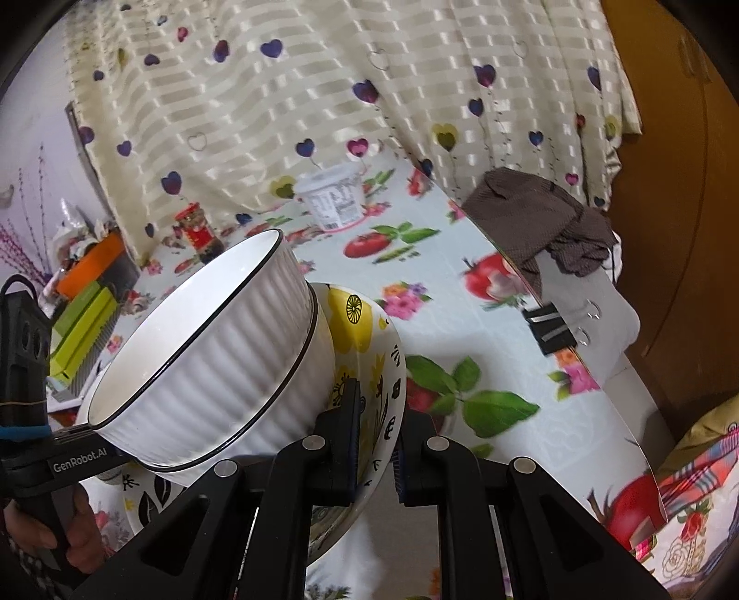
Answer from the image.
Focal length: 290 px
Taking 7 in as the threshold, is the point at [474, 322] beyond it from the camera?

Yes

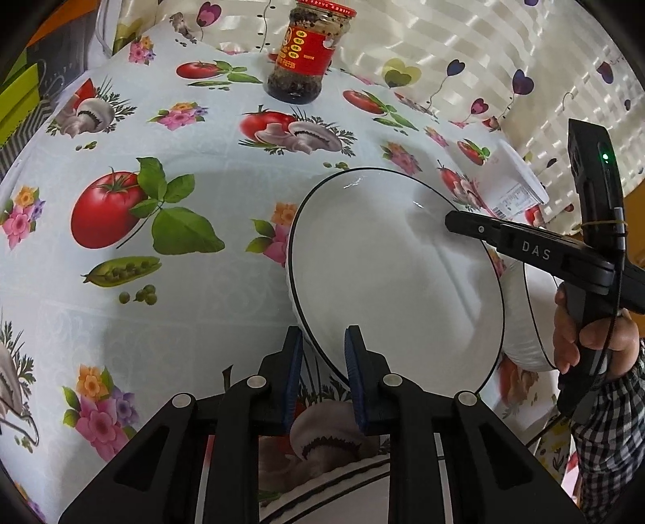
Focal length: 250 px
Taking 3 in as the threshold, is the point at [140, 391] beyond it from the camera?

Yes

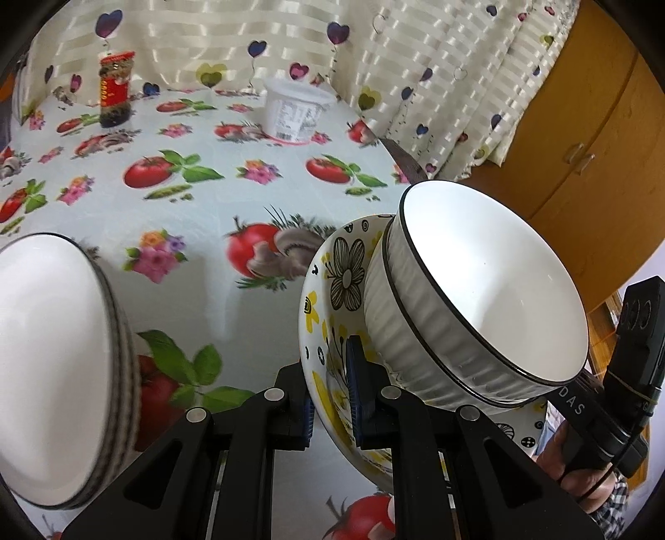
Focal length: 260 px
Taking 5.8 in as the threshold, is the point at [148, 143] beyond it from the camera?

Yes

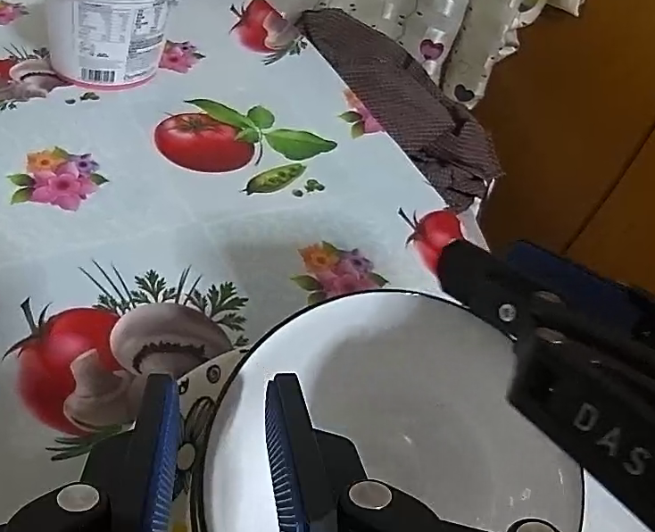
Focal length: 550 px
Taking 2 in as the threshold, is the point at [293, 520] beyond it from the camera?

Yes

